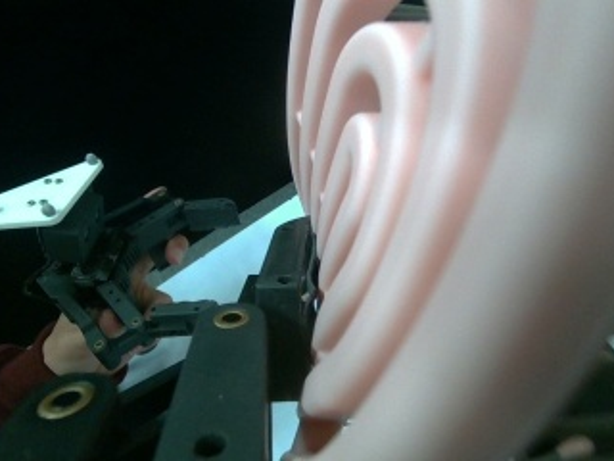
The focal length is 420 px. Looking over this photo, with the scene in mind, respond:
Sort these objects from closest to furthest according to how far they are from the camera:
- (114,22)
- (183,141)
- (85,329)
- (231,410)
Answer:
1. (231,410)
2. (85,329)
3. (114,22)
4. (183,141)

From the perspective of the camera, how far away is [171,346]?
420 mm

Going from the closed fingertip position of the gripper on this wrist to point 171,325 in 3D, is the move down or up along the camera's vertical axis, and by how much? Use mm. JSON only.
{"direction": "down", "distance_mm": 49}

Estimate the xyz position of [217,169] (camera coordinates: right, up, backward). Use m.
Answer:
(-0.239, 0.163, -1.137)

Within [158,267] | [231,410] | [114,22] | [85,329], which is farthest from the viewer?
[114,22]

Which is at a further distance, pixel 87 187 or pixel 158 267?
pixel 158 267

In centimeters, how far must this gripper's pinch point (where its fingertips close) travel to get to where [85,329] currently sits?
20.4

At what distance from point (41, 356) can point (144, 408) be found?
11.47 inches

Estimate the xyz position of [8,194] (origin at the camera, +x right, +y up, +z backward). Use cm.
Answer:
(-17.5, 2.1, -25.2)

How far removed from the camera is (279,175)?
1.256 m

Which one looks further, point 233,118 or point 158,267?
point 233,118

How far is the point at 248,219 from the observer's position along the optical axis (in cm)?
126.7

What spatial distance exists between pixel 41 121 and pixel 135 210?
0.723m

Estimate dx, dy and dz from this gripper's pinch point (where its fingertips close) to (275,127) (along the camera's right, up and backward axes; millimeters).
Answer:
(-101, 295, -1056)

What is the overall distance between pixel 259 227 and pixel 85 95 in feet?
2.089

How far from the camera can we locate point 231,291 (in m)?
0.445

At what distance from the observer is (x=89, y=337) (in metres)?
0.246

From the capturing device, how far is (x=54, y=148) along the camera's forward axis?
912 mm

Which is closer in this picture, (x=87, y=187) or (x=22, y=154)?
(x=87, y=187)

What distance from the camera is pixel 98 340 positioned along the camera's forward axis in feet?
0.804

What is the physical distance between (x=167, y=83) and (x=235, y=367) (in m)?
1.019

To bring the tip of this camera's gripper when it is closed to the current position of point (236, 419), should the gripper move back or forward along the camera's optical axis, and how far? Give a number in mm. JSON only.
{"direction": "back", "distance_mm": 53}

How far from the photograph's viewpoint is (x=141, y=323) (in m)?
0.254

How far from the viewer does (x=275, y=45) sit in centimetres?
106.5

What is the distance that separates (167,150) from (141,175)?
0.089m

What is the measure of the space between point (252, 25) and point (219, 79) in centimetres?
15.3

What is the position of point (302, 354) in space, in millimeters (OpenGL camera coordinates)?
(-1, -26, -89)
